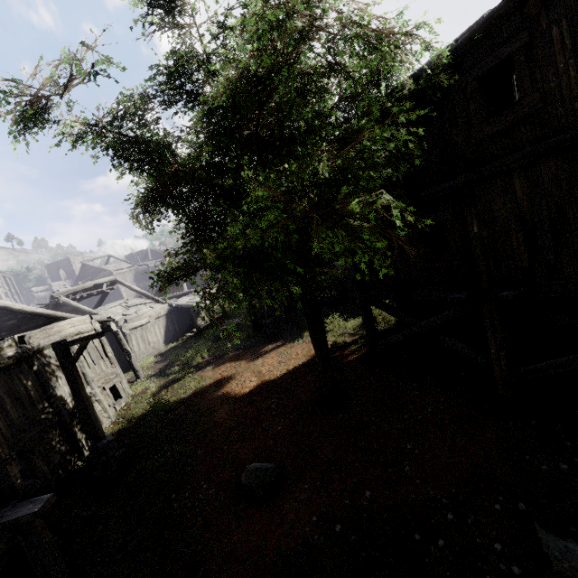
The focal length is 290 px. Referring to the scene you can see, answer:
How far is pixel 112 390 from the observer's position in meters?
14.9

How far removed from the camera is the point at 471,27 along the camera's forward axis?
6.08 meters

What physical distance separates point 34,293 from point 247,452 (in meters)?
65.0

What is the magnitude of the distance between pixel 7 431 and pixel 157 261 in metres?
48.4

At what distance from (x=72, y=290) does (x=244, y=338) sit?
13.5 metres

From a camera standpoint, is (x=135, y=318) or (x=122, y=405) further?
(x=135, y=318)

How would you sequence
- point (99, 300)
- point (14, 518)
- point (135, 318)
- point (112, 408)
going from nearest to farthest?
point (14, 518) < point (112, 408) < point (135, 318) < point (99, 300)

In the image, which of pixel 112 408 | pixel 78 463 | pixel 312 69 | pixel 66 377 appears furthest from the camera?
pixel 112 408

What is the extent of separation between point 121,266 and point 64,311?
2895 centimetres

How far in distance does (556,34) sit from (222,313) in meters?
26.9

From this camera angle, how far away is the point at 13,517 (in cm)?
538

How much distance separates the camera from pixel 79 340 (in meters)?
9.16

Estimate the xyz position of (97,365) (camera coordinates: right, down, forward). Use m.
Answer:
(-9.28, 3.69, 13.97)

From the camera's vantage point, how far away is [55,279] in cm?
5969

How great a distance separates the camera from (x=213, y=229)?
9281 mm

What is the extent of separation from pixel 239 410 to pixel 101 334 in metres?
5.68

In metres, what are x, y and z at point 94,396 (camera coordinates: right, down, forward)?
(-8.73, 4.80, 12.97)

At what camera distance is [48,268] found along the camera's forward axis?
59.4m

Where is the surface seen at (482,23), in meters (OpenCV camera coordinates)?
(3.93, -5.40, 5.86)

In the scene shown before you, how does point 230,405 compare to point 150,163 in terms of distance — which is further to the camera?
point 230,405

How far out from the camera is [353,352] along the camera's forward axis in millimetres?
13102

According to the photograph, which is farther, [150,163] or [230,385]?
[230,385]

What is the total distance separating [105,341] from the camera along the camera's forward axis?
49.7ft
